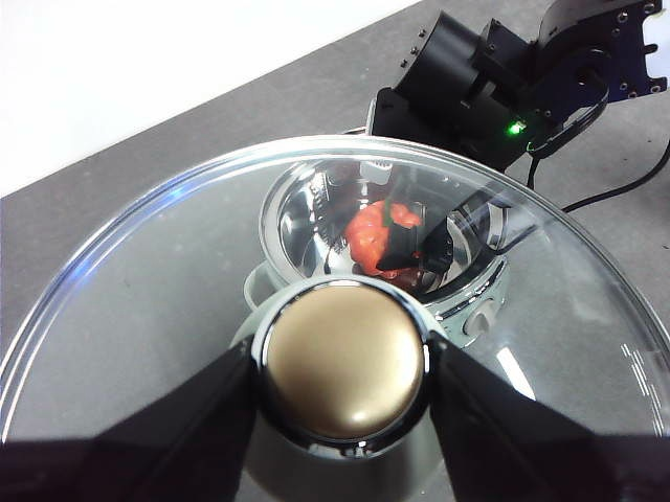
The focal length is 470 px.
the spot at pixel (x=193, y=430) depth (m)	0.082
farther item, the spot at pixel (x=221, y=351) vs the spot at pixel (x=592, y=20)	spot at pixel (x=221, y=351)
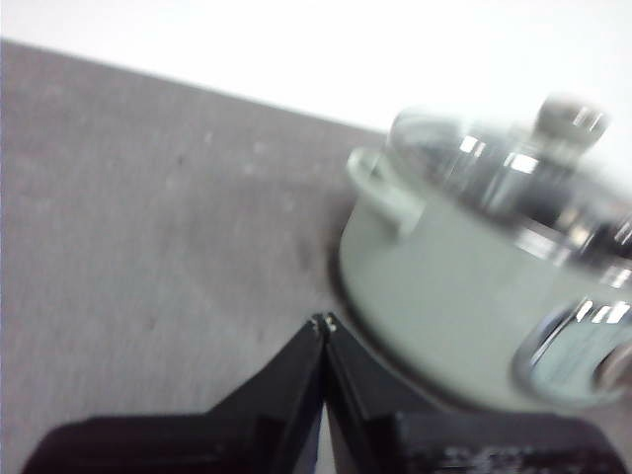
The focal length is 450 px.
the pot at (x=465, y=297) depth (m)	0.279
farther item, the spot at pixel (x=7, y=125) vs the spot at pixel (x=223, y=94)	spot at pixel (x=223, y=94)
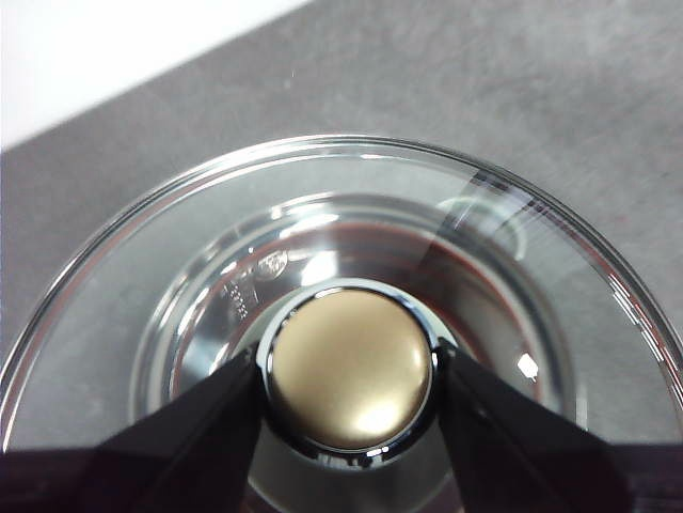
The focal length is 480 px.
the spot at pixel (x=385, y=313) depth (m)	0.113
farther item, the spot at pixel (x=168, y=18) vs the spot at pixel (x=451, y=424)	spot at pixel (x=168, y=18)
